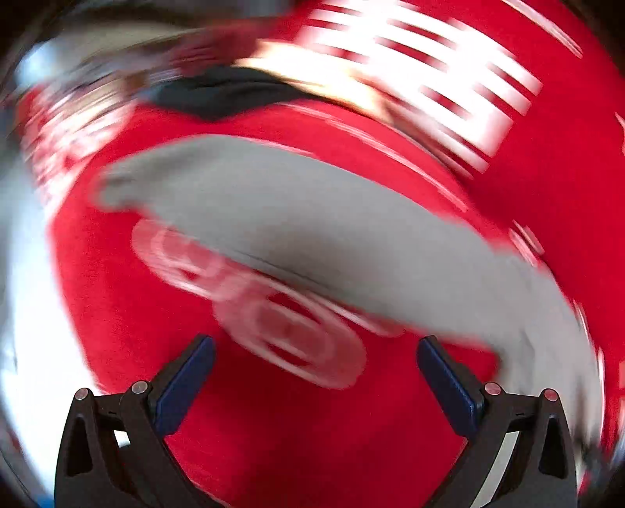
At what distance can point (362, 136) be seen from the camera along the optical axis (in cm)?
25.1

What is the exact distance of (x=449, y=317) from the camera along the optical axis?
153 millimetres

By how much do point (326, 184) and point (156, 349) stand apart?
6.06 inches

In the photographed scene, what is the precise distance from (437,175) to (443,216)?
10.2 centimetres

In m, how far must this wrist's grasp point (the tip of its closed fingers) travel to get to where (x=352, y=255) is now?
0.051

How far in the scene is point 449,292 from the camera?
164mm

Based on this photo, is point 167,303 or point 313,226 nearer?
point 167,303

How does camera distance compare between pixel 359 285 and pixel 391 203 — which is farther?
pixel 391 203

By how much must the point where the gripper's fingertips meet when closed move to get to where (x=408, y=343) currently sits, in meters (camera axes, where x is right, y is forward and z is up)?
(0.058, 0.004, -0.012)

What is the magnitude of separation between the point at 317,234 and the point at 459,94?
32.6 cm

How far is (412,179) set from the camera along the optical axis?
23.1cm

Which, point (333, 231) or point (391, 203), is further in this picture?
point (391, 203)

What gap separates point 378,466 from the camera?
0.317 feet

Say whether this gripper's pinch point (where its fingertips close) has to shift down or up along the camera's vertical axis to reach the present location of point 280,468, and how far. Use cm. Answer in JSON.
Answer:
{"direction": "down", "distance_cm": 6.6}

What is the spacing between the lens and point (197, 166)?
150 mm

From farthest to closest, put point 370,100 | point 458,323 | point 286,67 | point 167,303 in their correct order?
point 370,100 > point 286,67 > point 458,323 > point 167,303

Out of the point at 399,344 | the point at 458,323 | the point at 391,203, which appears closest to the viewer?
the point at 399,344

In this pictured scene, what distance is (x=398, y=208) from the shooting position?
186 millimetres

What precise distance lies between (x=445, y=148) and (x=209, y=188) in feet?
1.129

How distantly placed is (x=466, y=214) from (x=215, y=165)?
292mm

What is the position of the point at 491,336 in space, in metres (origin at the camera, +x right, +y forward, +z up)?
(0.151, 0.159, -0.060)

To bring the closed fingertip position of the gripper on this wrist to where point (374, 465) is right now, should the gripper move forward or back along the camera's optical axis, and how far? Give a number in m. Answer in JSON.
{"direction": "back", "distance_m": 0.034}

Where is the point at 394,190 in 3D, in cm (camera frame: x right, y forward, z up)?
(7.3, 20.2, 6.8)

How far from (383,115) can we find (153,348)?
415 millimetres

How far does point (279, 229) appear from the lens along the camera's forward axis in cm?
14.1

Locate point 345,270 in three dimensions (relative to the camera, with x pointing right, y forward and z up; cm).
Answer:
(1.9, 14.1, -0.3)

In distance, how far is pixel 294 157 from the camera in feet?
0.589
